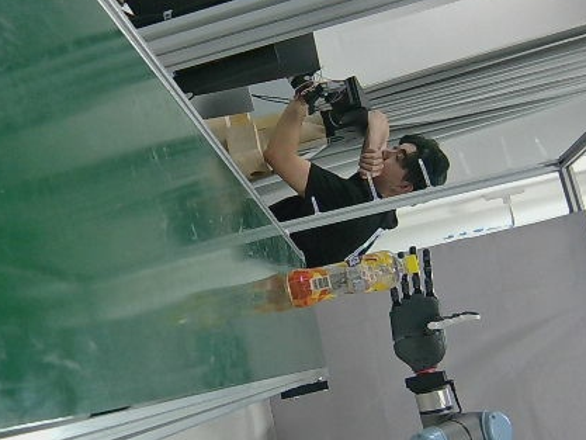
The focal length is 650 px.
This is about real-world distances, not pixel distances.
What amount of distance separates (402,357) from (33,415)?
127.7 centimetres

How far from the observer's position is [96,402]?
260 mm

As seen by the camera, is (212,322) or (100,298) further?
(212,322)

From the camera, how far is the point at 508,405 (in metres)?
1.678

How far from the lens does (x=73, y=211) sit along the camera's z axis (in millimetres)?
276

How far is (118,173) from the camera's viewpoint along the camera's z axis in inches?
13.76

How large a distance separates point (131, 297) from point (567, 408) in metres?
1.590

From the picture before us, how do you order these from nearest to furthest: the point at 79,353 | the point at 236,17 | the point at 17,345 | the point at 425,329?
the point at 17,345
the point at 79,353
the point at 236,17
the point at 425,329

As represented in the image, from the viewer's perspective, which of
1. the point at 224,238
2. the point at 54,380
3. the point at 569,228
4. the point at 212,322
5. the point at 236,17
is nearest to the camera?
the point at 54,380

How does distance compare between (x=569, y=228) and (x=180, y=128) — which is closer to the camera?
(x=180, y=128)

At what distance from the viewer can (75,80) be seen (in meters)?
0.314

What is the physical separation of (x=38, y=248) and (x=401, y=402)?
5.180 ft

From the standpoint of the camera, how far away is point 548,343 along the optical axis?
1.690m

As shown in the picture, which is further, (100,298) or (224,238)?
(224,238)

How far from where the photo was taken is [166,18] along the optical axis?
28.59 inches

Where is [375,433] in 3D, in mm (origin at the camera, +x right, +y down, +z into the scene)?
(215, 556, 1692)

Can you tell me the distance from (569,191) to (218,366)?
1501 millimetres

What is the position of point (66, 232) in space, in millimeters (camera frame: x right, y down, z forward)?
(-94, 5, 263)

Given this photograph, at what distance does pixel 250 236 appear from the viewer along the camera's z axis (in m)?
0.825

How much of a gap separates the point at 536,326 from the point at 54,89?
162.5cm

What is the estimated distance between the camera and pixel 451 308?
5.733 ft

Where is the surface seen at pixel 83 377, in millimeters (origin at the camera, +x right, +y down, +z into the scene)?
(-84, 63, 252)
